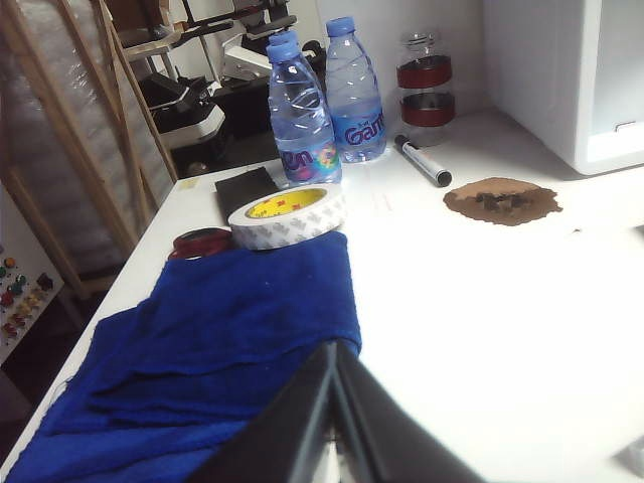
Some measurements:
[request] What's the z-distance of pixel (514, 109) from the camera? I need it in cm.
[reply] ~52.5 centimetres
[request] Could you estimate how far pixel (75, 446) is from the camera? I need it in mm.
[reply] ~262 millimetres
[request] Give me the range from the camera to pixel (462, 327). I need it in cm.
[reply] ~29.5 centimetres
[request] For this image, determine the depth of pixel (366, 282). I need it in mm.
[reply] ~357 millimetres
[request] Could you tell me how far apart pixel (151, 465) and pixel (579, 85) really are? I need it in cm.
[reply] ~40.6 centimetres
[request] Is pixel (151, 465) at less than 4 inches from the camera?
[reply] no
